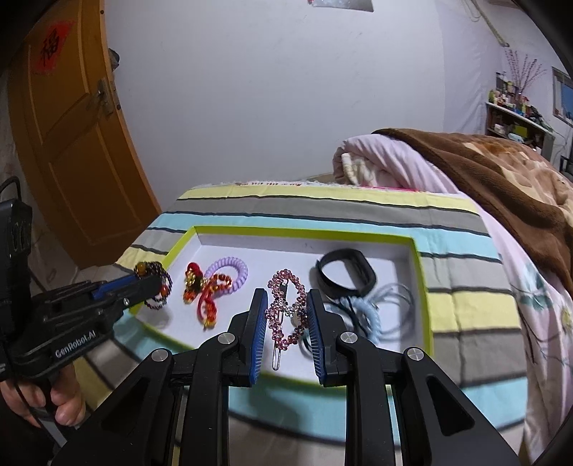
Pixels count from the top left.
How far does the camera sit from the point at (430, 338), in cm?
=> 12.3 centimetres.
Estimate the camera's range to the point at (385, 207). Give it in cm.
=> 29.9 centimetres.
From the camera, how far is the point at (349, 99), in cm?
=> 106.5 centimetres.
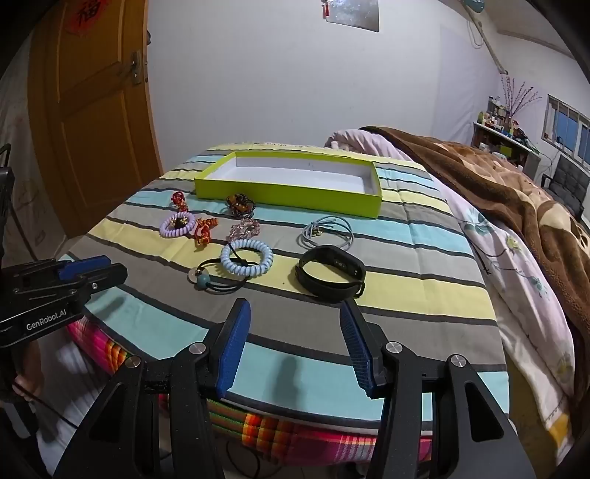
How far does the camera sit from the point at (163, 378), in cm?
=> 6.3 centimetres.
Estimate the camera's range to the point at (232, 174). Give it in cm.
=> 40.9 centimetres.
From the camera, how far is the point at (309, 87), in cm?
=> 116.8 centimetres.
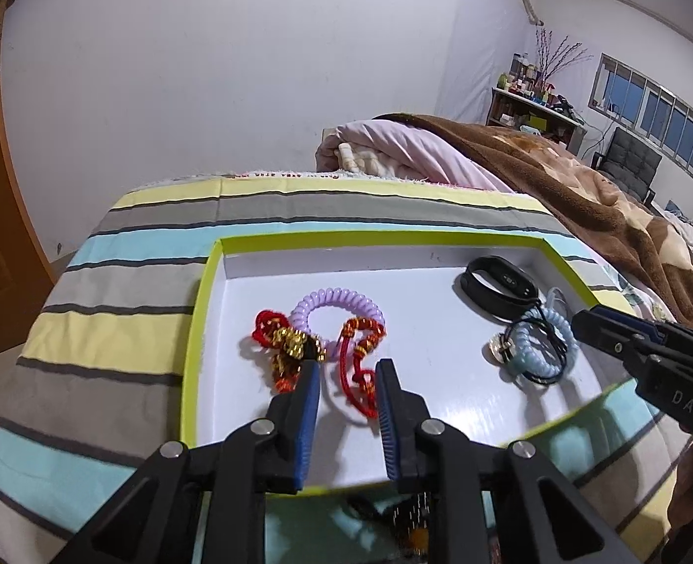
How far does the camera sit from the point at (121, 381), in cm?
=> 13.0 centimetres.
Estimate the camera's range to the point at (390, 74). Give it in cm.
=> 126.5 centimetres.
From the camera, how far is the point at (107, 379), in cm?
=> 12.7 centimetres.
